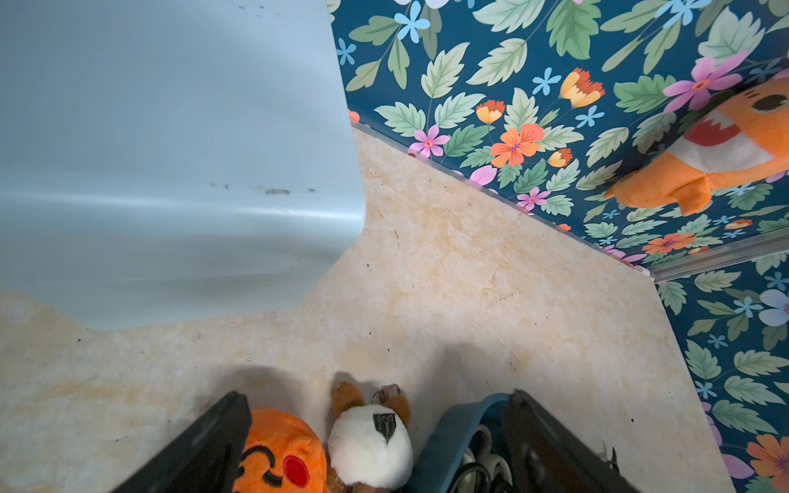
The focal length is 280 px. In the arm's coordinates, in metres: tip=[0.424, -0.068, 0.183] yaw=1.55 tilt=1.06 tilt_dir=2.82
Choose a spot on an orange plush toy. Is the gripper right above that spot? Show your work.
Orange plush toy: at (282, 457)
Spot straight below the gripper: (285, 410)
Error right in the image ≈ -0.008 m
Error up in the image ≈ -0.024 m
Image right, in the arm's axes = (cos(yaw), sin(yaw)) = (cos(1.55), sin(1.55)) = (0.021, 1.000)
Image up, in the arm's axes = (-sin(yaw), cos(yaw)) = (-1.000, 0.021)
Move = error right × image right + error up × image up = -0.008 × (0.021, 1.000) + (-0.024) × (-1.000, 0.021) = (0.024, -0.009) m
Goal = tip + move = (0.424, -0.068) + (0.024, -0.009) = (0.448, -0.077) m
Distance to move = √(0.024² + (-0.009)²) = 0.026 m
Lined up (within 0.02 m)? 0.026 ≥ 0.02, so no
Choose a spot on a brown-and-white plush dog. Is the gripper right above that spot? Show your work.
Brown-and-white plush dog: at (368, 444)
Spot straight below the gripper: (285, 410)
Error right in the image ≈ 0.057 m
Error up in the image ≈ -0.021 m
Image right, in the arm's axes = (cos(yaw), sin(yaw)) = (cos(1.55), sin(1.55)) = (0.021, 1.000)
Image up, in the arm's axes = (-sin(yaw), cos(yaw)) = (-1.000, 0.021)
Move = error right × image right + error up × image up = 0.057 × (0.021, 1.000) + (-0.021) × (-1.000, 0.021) = (0.022, 0.057) m
Goal = tip + move = (0.424, -0.068) + (0.022, 0.057) = (0.446, -0.011) m
Distance to move = √(0.022² + 0.057²) = 0.061 m
Lined up (within 0.02 m)? 0.061 ≥ 0.02, so no
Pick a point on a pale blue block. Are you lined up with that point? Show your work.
Pale blue block: at (171, 148)
Spot straight below the gripper: (285, 410)
Error right in the image ≈ -0.084 m
Error up in the image ≈ 0.072 m
Image right, in the arm's axes = (cos(yaw), sin(yaw)) = (cos(1.55), sin(1.55)) = (0.021, 1.000)
Image up, in the arm's axes = (-sin(yaw), cos(yaw)) = (-1.000, 0.021)
Move = error right × image right + error up × image up = -0.084 × (0.021, 1.000) + 0.072 × (-1.000, 0.021) = (-0.074, -0.082) m
Goal = tip + move = (0.424, -0.068) + (-0.074, -0.082) = (0.350, -0.150) m
Distance to move = √((-0.074)² + (-0.082)²) = 0.110 m
Lined up (within 0.02 m)? 0.110 ≥ 0.02, so no
